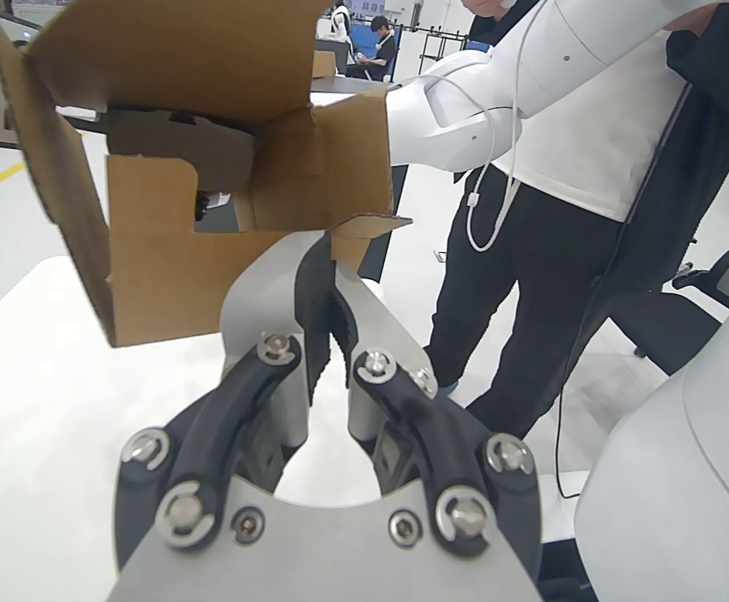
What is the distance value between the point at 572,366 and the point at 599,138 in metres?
0.529

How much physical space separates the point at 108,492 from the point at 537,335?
77.0cm

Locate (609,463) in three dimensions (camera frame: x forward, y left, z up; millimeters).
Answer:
(338, -209, -138)

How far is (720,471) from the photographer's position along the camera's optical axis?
238mm

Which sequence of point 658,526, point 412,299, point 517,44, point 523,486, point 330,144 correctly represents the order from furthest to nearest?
point 412,299, point 517,44, point 658,526, point 330,144, point 523,486

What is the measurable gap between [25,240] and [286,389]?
223.0 centimetres

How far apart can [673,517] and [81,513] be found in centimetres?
48.1

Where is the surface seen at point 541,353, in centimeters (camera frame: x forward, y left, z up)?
(82.2, -37.0, -10.8)

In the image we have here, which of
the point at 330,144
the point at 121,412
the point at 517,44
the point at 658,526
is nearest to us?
the point at 330,144

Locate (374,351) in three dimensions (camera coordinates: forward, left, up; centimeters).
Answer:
(9.4, -0.3, -1.2)

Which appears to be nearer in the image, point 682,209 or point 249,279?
point 249,279

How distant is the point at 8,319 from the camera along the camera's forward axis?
1.518ft

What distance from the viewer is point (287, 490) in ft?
1.256

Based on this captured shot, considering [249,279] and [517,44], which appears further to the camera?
[517,44]

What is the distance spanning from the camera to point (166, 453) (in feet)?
0.231

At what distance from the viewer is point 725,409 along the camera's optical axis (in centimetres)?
24.4

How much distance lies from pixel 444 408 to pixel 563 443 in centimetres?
147.1

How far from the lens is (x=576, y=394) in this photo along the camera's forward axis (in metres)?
1.527

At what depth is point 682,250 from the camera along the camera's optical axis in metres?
0.636

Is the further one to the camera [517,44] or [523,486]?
[517,44]

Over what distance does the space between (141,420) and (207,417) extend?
413 mm

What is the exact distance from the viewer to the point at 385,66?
4.176 metres

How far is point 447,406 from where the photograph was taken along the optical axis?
0.278ft
